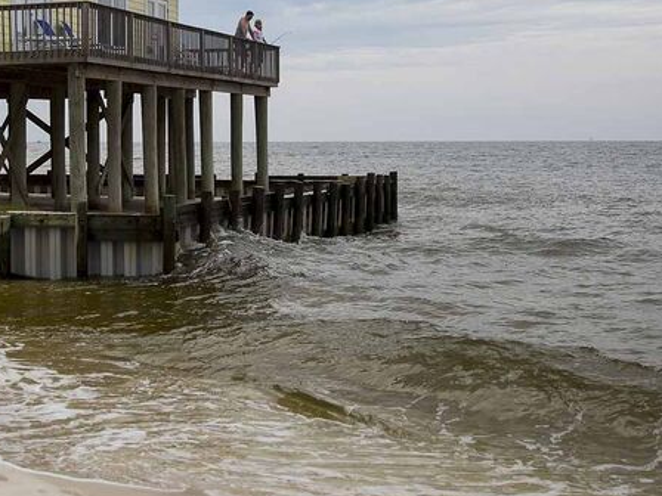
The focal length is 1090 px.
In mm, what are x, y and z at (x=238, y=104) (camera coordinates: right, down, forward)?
(-2469, -3830, 28627)

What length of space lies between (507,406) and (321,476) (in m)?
3.90

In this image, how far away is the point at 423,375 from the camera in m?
13.3

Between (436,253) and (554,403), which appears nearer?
(554,403)

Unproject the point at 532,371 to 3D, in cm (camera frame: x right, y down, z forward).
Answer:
(243, 148, 1360)

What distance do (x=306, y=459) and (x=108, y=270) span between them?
475 inches

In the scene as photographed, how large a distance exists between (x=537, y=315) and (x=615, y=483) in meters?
9.54

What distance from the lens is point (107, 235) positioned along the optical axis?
2043cm

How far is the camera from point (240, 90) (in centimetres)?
2827

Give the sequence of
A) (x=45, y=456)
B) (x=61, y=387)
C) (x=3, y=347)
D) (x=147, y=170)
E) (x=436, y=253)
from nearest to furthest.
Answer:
(x=45, y=456) < (x=61, y=387) < (x=3, y=347) < (x=147, y=170) < (x=436, y=253)

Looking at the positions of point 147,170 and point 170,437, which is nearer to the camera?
point 170,437

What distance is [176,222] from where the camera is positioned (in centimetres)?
2188

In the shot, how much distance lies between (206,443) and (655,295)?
47.0ft

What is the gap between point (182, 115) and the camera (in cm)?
2569

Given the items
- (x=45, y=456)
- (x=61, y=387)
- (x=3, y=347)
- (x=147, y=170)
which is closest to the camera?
(x=45, y=456)

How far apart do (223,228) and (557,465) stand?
53.7 feet

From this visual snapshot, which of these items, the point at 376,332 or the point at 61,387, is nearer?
the point at 61,387

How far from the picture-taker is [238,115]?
28.8 meters

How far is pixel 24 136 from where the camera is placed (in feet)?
78.8

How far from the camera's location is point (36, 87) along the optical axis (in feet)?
85.7

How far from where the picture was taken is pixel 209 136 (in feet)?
86.8

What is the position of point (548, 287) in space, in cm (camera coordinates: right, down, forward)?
(444, 77, 2285)

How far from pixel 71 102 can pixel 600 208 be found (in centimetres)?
3370
